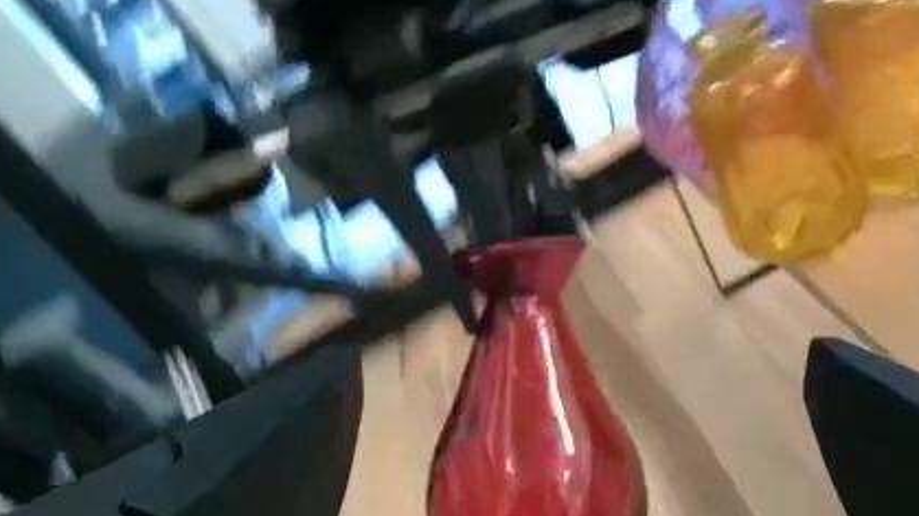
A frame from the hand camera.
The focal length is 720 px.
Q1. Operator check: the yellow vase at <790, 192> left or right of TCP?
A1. In this image, the yellow vase at <790, 192> sits on the gripper's right.

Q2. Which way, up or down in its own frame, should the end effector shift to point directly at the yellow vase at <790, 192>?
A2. To aim directly at the yellow vase at <790, 192>, the end effector must shift, in its own frame, down.

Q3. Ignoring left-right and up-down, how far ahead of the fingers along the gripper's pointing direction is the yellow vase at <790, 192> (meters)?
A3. Along where the gripper points, the separation between its tips and the yellow vase at <790, 192> is 0.201 m.

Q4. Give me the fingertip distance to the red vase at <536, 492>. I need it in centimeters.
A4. Right now, the red vase at <536, 492> is 10.0 cm from the gripper tips.

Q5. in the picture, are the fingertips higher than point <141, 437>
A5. Yes.

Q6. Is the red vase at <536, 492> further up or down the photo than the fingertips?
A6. The red vase at <536, 492> is further down in the photo.

